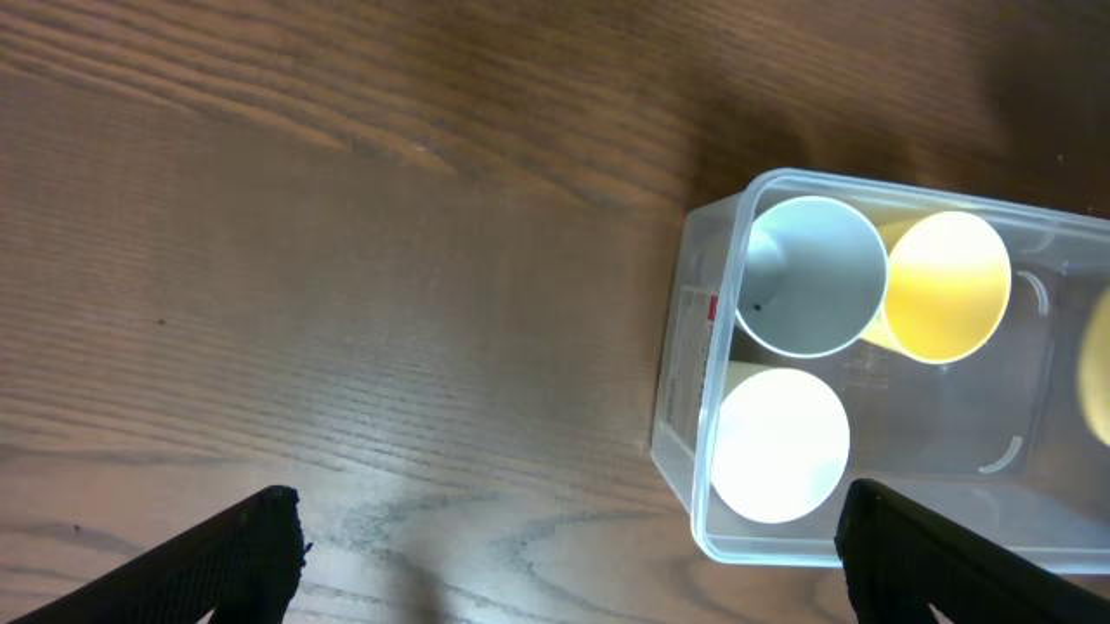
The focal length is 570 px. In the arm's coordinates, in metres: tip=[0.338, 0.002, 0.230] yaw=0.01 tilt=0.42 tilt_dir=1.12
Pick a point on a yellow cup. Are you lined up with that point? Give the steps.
Yellow cup: pixel (939, 319)
Where the gripper would land: (478, 334)
Error right in the image ~ 0.243 m
Error up in the image ~ 0.014 m
Image right, in the arm's axes = (cos(yaw), sin(yaw)) = (cos(0.01), sin(0.01)) = (1.000, 0.010)
Image up, in the arm's axes = (-sin(yaw), cos(yaw)) = (-0.010, 1.000)
Move = error right * image right + error up * image up = 0.243 * (1.000, 0.010) + 0.014 * (-0.010, 1.000) = (0.243, 0.016) m
Target = tip + move = (0.338, 0.002) + (0.243, 0.016) = (0.581, 0.018) m
Length of the move = sqrt(0.243**2 + 0.016**2) = 0.244 m
Lined up (within 0.02 m)? 0.244 >= 0.02, so no
